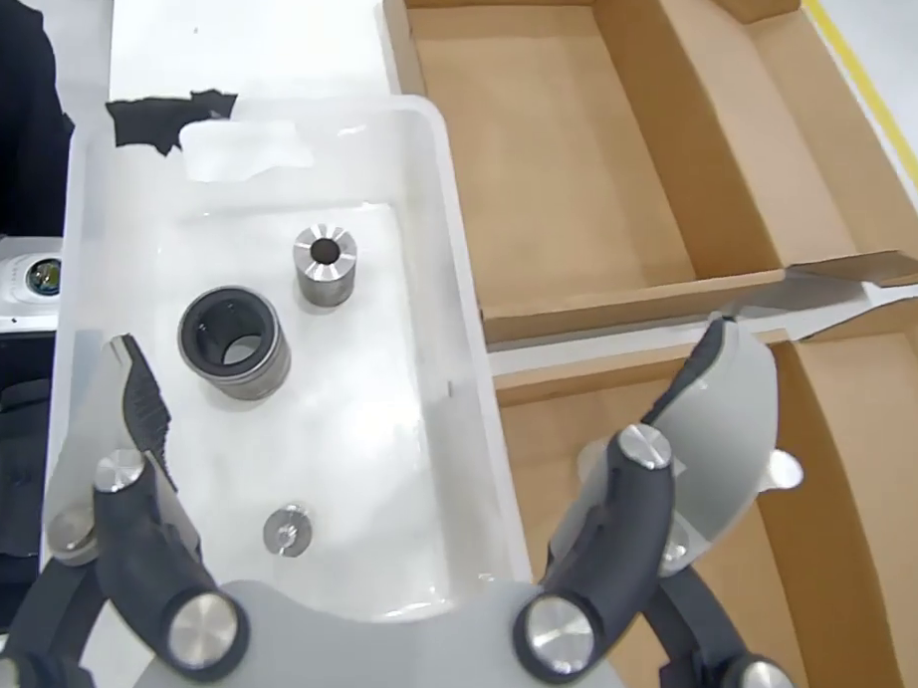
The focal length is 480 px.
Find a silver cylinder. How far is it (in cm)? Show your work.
Location: (324, 253)
Opposite edges: (295, 265), (355, 265)
Apparent size = 355 - 295 = 60 px
Physical size ~ 3.6 cm
Depth = focal length * physical size / apparent size = 480 * 3.6 / 60 = 28.8 cm
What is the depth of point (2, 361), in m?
0.55
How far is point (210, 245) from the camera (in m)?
0.33
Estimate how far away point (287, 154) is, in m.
0.29
